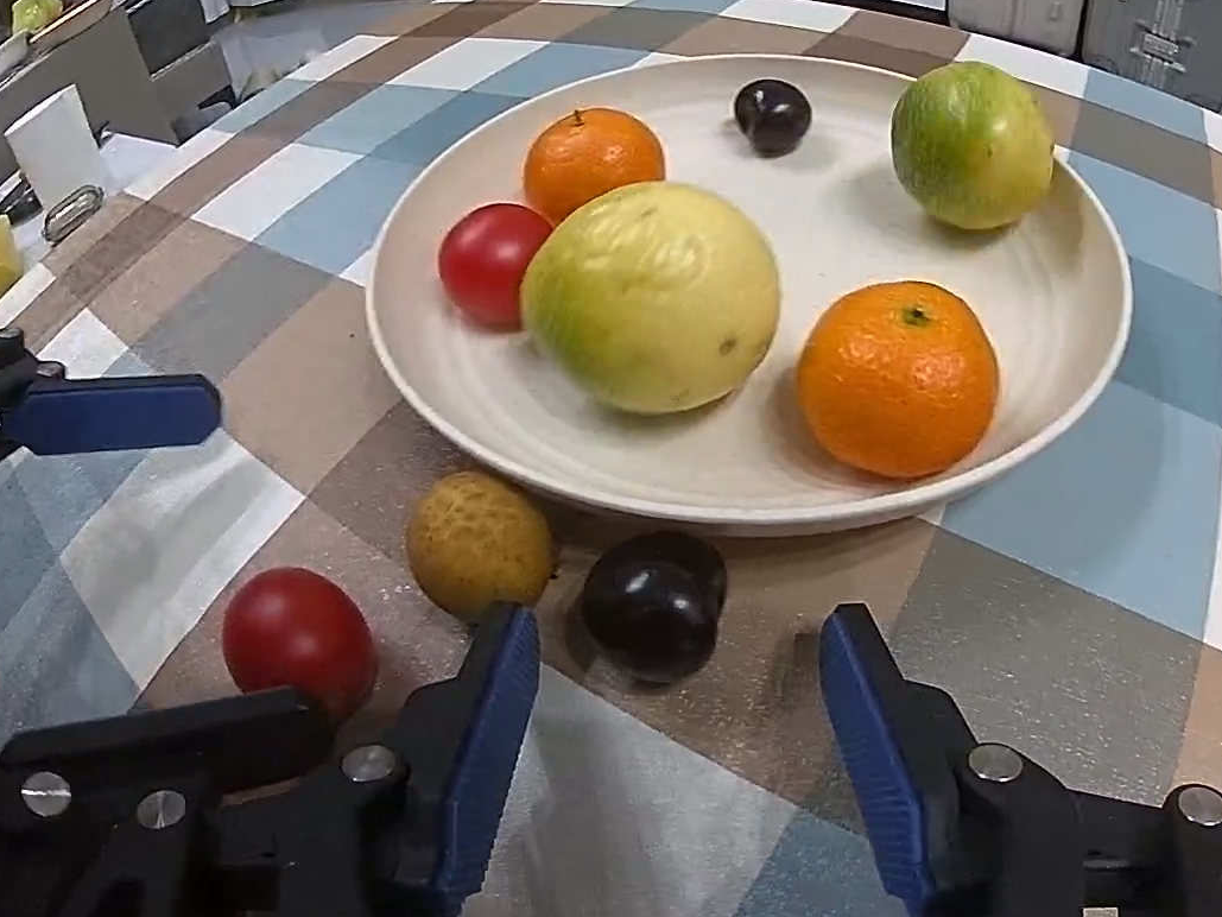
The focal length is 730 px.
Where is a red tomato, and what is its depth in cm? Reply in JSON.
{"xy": [297, 640], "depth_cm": 10.9}
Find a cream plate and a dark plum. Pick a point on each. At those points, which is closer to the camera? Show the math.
Cream plate: at (1093, 341), depth ≈ 14.8 cm
Dark plum: at (653, 604), depth ≈ 11.5 cm
Compare the depths: 11.5 < 14.8
Closer: dark plum
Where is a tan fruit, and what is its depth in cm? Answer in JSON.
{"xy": [479, 542], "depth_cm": 12.4}
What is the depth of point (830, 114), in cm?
23.8
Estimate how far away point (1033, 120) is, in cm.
17.0
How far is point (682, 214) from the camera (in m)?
0.133
